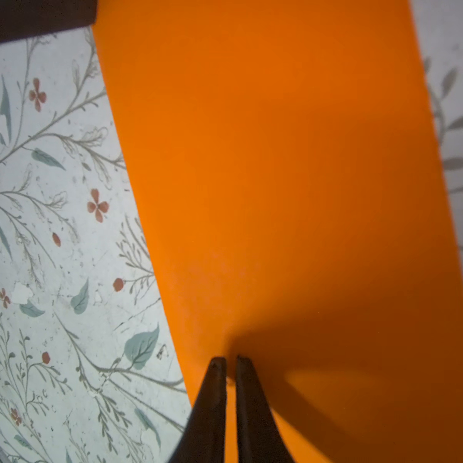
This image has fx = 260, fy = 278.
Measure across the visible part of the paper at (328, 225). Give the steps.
Actual size ≈ 9.9 cm
Opposite edges: (152, 263), (448, 200)
Size in the image = √((448 - 152)² + (263 - 200)²) = 303 px
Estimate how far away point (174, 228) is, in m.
0.10
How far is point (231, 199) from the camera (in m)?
0.09
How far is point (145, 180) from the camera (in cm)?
10.3
